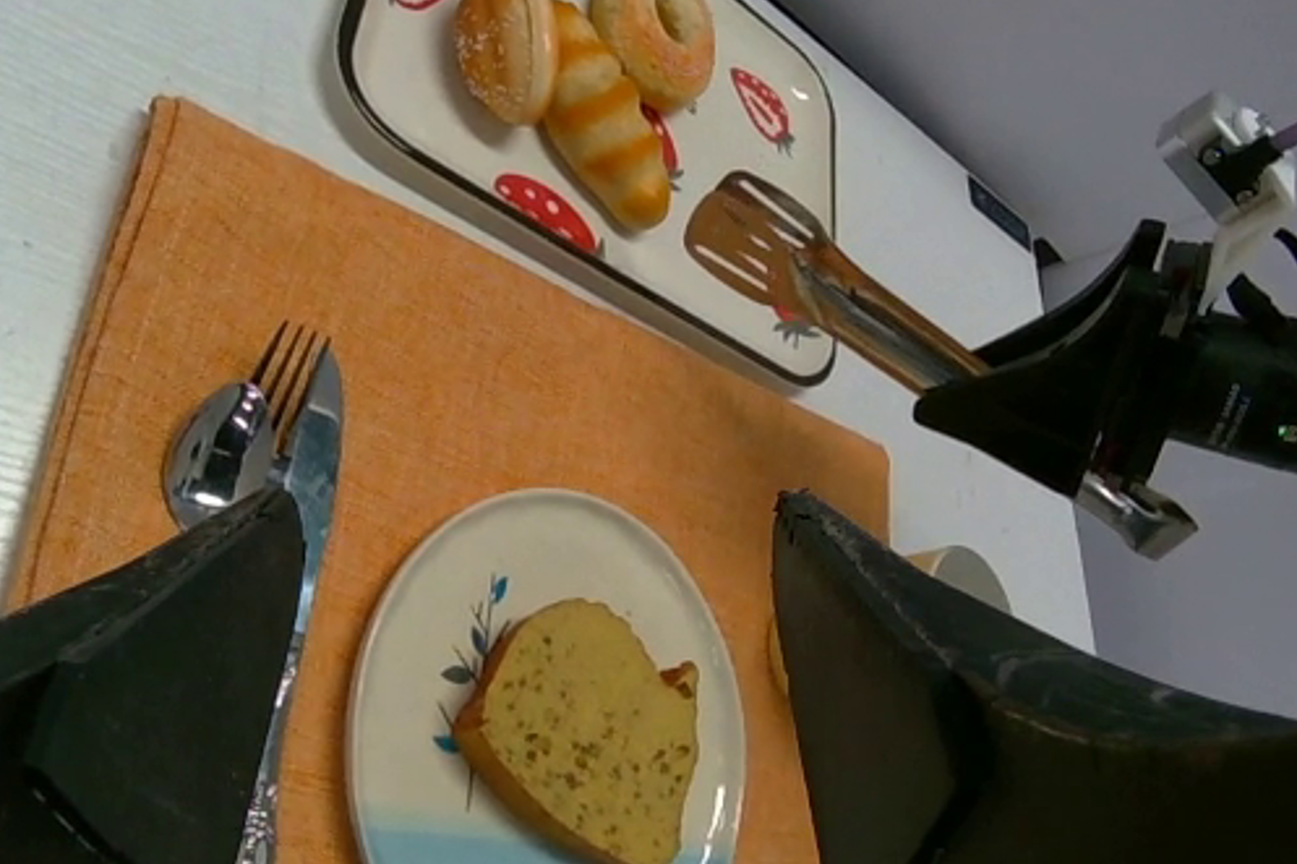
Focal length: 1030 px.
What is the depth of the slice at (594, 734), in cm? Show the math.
Real size ~ 8.6 cm
Edges: (535, 834), (646, 648)
Size in the image = sqrt((646 - 535)**2 + (834 - 648)**2) = 217 px
Distance from the camera = focal length * real size / size in the image = 1030 * 8.6 / 217 = 40.8 cm
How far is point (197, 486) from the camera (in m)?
0.340
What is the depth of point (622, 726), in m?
0.411
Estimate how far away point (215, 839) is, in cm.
11.4
